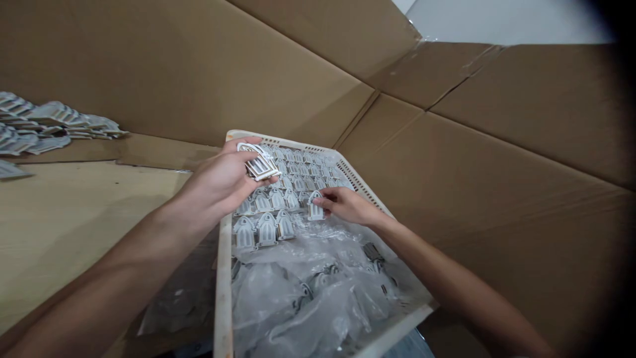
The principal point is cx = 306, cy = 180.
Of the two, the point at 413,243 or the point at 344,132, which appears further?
the point at 344,132

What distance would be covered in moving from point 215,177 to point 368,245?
1.280ft

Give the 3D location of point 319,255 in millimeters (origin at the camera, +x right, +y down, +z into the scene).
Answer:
(23, 169, 269)

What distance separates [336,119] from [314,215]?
20.62 inches

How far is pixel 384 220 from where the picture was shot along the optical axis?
23.7 cm

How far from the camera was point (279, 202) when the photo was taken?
36.3 centimetres

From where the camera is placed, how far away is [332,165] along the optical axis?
614mm

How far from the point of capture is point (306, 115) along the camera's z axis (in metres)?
0.592

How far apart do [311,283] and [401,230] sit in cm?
18.4

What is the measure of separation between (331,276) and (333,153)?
51.7cm

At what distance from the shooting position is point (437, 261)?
0.227 meters

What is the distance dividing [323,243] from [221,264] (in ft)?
0.630

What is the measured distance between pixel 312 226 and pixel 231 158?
0.876ft

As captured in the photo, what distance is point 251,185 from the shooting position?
8.69 inches

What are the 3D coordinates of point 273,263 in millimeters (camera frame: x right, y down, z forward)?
(-51, 174, 248)

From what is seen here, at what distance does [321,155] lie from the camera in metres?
0.622

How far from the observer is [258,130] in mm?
589

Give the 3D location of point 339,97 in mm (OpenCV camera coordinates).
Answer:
(118, -389, 558)

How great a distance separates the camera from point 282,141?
0.537 metres
